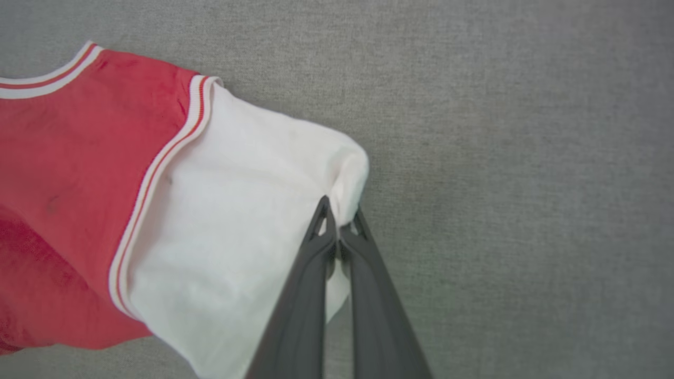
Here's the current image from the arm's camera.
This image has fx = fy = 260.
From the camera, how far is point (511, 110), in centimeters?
Somewhere near 13.1 cm.

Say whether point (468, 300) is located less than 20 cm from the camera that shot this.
yes

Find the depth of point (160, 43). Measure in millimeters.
The depth is 159 mm.

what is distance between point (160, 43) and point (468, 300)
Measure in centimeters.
Roughly 23.3 cm.

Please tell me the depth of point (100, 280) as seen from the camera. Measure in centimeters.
It's 13.7 cm away.

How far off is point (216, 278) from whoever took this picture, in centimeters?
About 13.0 cm from the camera.

